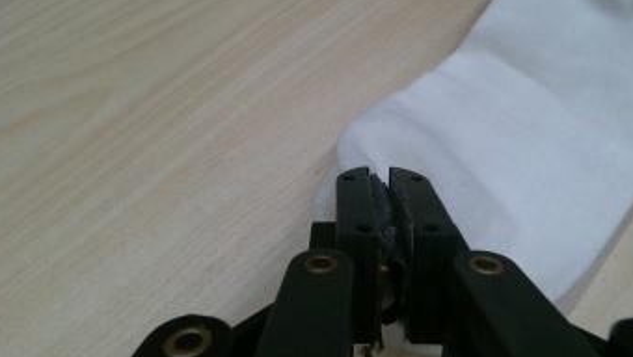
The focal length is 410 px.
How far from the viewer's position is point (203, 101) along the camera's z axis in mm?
161

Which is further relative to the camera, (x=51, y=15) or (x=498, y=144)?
(x=51, y=15)

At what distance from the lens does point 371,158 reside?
12.3cm

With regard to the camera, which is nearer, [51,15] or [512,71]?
[512,71]

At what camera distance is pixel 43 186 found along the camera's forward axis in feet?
0.486

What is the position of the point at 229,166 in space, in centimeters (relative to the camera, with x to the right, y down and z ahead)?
(-3.0, -0.4, 14.6)

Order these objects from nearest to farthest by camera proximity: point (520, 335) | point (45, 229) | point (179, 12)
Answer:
point (520, 335)
point (45, 229)
point (179, 12)

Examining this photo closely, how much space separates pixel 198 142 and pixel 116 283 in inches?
2.16

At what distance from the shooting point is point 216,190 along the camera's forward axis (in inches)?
5.59

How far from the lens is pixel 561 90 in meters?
0.149

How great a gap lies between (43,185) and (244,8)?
108 mm

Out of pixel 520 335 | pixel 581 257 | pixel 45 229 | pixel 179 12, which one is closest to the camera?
pixel 520 335

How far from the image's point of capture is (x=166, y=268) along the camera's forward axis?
0.130 meters

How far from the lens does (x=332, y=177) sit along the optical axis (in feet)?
0.428

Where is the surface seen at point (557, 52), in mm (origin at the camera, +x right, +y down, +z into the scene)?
(96, -50, 154)

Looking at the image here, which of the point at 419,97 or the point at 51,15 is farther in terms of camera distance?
the point at 51,15

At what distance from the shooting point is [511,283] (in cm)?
6.5

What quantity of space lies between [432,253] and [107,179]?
4.75 inches

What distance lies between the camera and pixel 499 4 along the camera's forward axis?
16.3 centimetres

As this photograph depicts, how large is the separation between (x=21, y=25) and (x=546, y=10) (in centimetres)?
22.8

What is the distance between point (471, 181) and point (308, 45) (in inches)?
3.63

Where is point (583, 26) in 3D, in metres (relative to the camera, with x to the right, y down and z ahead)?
(0.108, -0.062, 0.156)

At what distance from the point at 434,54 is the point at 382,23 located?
0.092 ft
